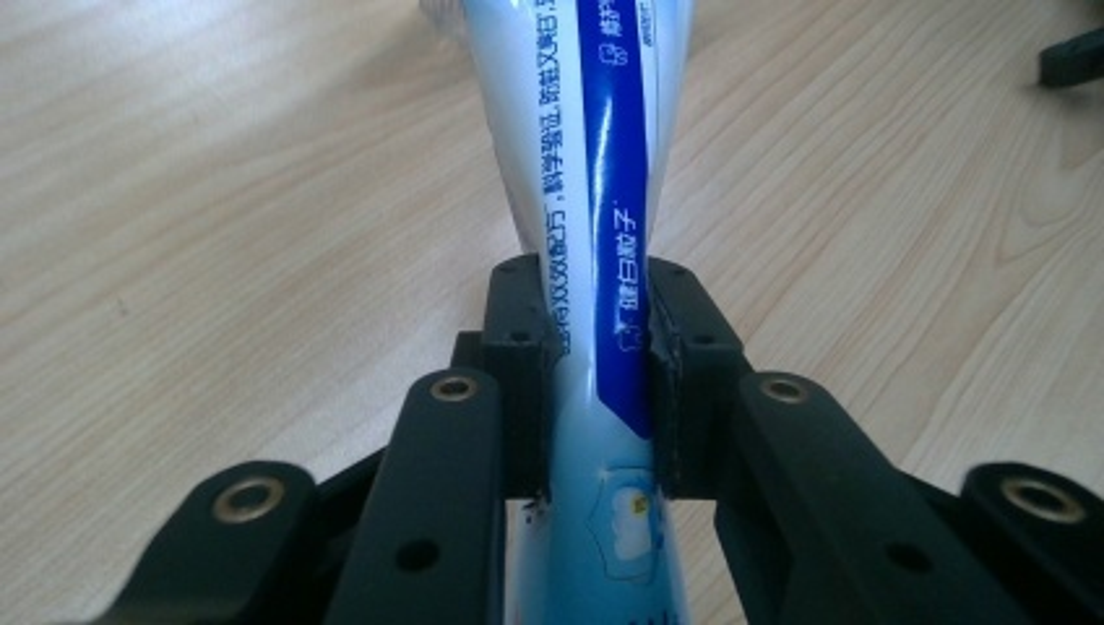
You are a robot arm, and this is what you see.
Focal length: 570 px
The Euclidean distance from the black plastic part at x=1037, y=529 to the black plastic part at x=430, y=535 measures 6.8 centimetres.
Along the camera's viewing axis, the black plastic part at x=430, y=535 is 6.1 centimetres out.
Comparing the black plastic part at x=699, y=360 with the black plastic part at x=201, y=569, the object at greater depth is the black plastic part at x=699, y=360.
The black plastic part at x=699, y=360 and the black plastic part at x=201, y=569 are 7.0 centimetres apart.
